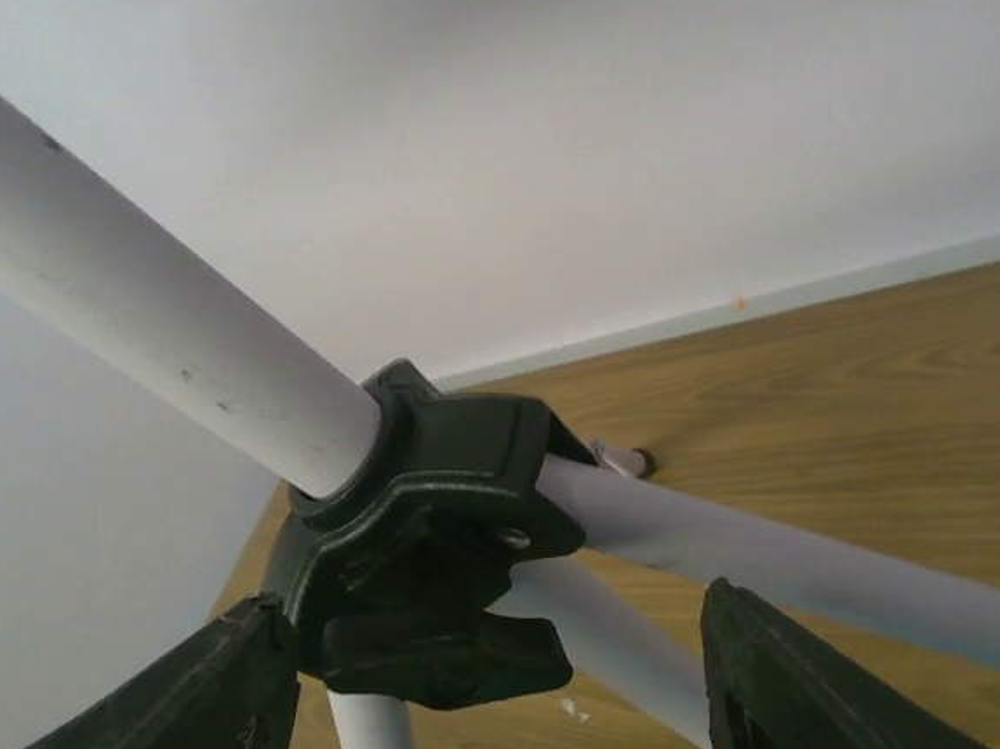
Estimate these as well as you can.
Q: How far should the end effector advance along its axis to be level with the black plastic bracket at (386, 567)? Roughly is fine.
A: 1 cm
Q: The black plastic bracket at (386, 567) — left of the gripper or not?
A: yes
